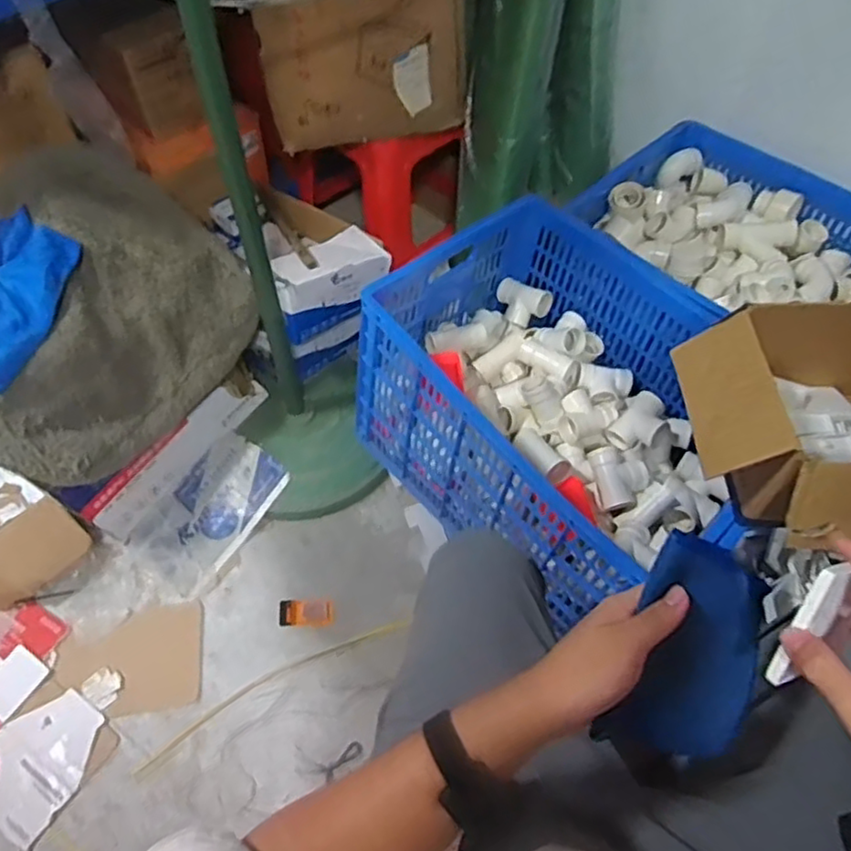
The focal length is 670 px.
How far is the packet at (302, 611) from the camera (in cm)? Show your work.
Endpoints: (278, 613), (333, 613)
Real size: about 10.4 cm
Size in pixels = 333 - 278 = 55 px
Distance = focal length * real size / size in pixels = 670 * 10.4 / 55 = 126.7 cm
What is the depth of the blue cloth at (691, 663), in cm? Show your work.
Endpoints: (730, 552), (659, 751)
Real size: about 14.7 cm
Size in pixels = sqrt((730 - 659)^2 + (751 - 552)^2) = 211 px
Distance = focal length * real size / size in pixels = 670 * 14.7 / 211 = 46.7 cm
